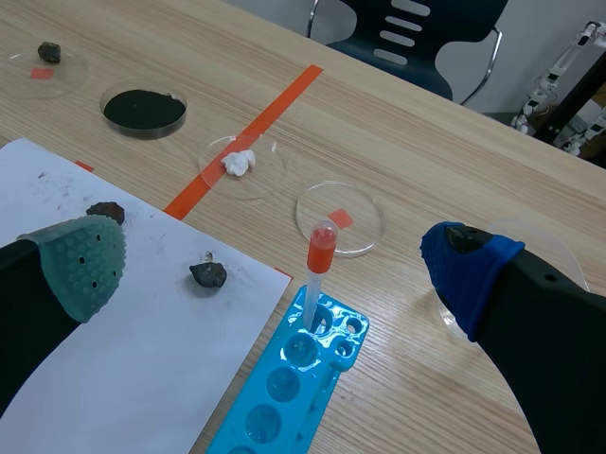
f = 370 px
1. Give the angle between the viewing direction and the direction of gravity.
36 deg
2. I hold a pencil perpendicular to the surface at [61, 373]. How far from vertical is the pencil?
1 deg
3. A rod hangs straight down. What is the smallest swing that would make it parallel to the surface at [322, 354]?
89 deg
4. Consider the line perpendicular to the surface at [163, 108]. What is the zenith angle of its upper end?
2 deg
